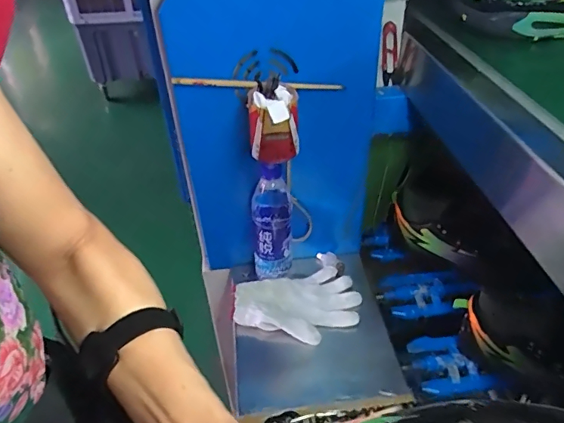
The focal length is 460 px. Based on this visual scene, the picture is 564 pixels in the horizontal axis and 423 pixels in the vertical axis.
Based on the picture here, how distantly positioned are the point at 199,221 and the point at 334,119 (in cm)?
28.8

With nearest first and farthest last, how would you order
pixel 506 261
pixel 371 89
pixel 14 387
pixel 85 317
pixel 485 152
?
pixel 14 387 → pixel 85 317 → pixel 485 152 → pixel 371 89 → pixel 506 261

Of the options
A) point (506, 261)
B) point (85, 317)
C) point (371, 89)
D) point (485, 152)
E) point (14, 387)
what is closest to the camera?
point (14, 387)

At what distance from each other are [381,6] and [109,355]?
52.8 centimetres

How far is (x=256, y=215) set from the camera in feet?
2.35

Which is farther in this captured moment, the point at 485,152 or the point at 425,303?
the point at 425,303

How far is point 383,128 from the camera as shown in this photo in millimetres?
694

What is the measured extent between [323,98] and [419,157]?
183 mm

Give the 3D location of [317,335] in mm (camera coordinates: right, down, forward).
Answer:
(53, 189, 695)

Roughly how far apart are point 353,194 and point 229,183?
0.686 feet

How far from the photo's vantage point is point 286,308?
2.377ft

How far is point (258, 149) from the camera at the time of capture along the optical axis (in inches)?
23.93

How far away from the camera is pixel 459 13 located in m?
0.61

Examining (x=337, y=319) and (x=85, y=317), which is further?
(x=337, y=319)

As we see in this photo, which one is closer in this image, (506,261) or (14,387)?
(14,387)

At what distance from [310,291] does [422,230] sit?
0.777 ft

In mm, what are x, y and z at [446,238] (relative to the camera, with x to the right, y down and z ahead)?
(286, 47, 796)

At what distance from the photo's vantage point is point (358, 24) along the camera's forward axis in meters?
0.65

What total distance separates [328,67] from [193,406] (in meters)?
0.56

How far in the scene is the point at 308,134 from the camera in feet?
2.54

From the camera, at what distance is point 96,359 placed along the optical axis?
1.087 feet

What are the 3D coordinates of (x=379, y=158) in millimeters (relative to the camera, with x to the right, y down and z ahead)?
(171, -94, 804)

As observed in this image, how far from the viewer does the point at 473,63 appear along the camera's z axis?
0.54 m
